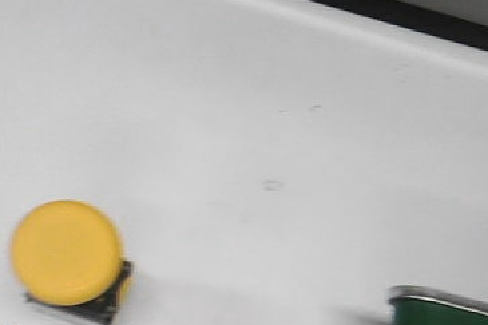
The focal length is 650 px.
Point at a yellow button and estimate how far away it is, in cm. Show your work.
Location: (66, 245)
Edges: (13, 265), (119, 239)
Size in pixels = √((119 - 13)² + (265 - 239)²) = 109 px
Actual size ≈ 3.7 cm
Distance from the camera = focal length × actual size / size in pixels = 650 × 3.7 / 109 = 22.1 cm
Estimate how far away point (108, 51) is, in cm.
34.1
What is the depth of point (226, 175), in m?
0.33
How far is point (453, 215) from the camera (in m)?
0.34
